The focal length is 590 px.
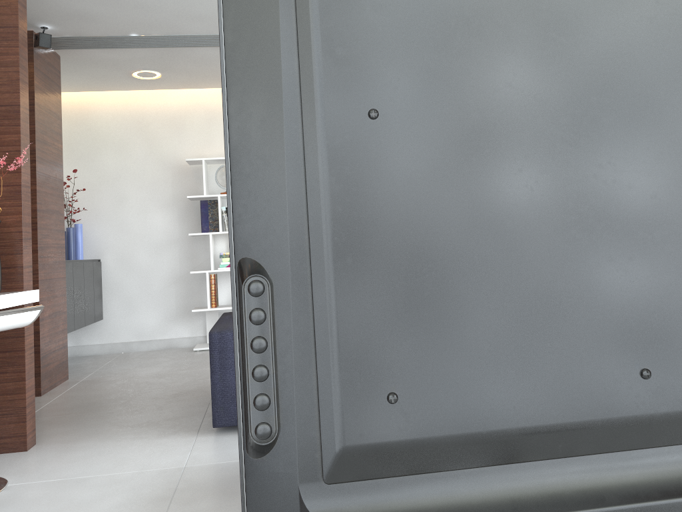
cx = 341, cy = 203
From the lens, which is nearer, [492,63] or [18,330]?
[492,63]

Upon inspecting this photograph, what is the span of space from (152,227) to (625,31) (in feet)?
18.9

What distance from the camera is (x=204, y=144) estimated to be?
5.97 metres

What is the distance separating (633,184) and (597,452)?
212mm

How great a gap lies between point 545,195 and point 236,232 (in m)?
0.24

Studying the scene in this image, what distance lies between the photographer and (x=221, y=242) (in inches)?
233

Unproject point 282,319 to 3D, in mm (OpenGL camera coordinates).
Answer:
(-44, -87, -443)

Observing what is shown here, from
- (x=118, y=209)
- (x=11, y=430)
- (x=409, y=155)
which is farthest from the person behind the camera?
(x=118, y=209)

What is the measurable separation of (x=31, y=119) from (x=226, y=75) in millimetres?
4246

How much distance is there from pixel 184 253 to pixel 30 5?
2.75m

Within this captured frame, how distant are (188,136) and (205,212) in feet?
2.77

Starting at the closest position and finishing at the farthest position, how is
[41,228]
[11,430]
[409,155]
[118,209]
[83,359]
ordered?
[409,155] → [11,430] → [41,228] → [83,359] → [118,209]

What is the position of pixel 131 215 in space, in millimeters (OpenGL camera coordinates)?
(-2074, -121, -5825)

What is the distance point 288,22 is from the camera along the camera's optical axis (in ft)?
1.51

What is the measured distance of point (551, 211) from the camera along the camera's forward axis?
0.46 metres

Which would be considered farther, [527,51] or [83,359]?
[83,359]

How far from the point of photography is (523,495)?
442 millimetres

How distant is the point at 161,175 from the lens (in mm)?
5893

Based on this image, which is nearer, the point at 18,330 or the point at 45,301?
the point at 18,330

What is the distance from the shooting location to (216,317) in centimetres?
581

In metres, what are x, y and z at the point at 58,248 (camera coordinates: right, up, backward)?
(-2.15, -0.34, -4.48)

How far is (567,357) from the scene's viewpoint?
1.49 ft

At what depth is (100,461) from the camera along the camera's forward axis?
261 cm
